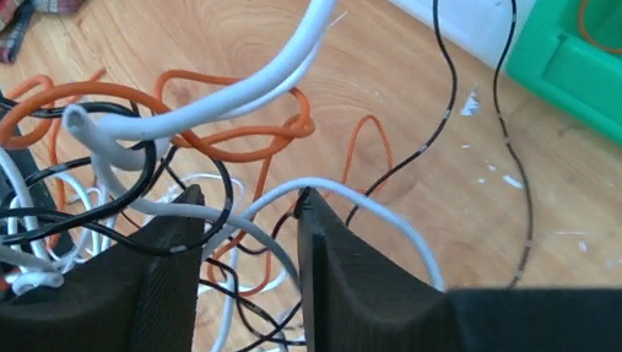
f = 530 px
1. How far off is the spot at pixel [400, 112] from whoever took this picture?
Approx. 10.8 in.
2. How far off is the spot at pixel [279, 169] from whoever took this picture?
Approx. 11.5 in.
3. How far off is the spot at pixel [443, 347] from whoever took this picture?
Approx. 1.4 in.
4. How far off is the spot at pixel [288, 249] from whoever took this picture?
Approx. 3.9 in.
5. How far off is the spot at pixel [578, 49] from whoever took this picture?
Approx. 8.1 in.
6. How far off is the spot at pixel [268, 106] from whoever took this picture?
Approx. 11.9 in.
